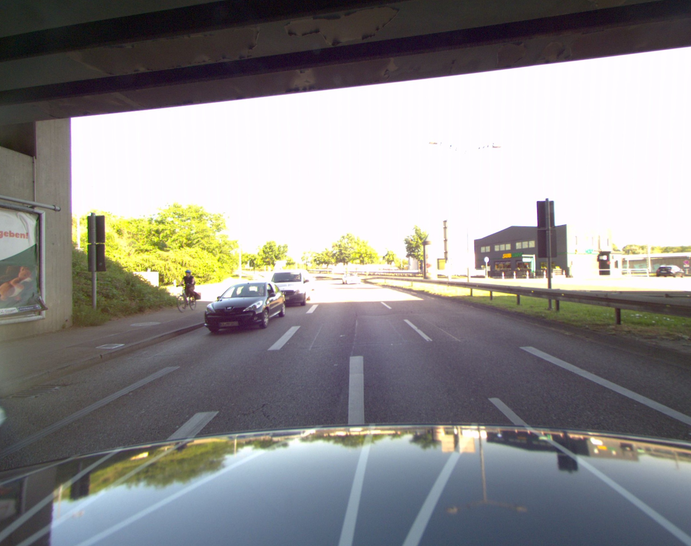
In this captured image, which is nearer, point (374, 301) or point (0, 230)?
point (0, 230)

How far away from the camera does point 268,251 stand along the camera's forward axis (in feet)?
197

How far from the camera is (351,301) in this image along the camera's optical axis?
17483 millimetres

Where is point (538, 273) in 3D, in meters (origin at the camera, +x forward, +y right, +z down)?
(39.35, 26.84, 0.12)

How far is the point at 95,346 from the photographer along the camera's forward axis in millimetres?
7557

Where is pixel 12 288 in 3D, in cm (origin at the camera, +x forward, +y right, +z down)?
(778, -761, 37)

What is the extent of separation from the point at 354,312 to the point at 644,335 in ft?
30.0

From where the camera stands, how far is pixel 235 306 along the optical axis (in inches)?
348

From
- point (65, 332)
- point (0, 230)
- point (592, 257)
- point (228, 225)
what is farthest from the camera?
point (228, 225)

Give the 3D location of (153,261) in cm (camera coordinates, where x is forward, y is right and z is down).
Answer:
(4281, -2500, -155)

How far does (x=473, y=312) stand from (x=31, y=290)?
506 inches

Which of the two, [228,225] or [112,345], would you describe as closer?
[112,345]

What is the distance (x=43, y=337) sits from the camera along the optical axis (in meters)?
8.50

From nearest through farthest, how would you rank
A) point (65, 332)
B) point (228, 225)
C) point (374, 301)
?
point (65, 332) < point (374, 301) < point (228, 225)

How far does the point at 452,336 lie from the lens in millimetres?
7337

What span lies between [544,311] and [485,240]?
1880 inches

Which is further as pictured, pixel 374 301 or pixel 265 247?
pixel 265 247

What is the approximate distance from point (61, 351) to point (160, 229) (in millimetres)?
55751

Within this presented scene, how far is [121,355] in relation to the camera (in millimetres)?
6941

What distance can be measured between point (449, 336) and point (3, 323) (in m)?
10.2

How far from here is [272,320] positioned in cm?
1022

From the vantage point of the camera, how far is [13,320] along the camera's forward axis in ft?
25.4

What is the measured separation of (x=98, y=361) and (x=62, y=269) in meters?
4.20
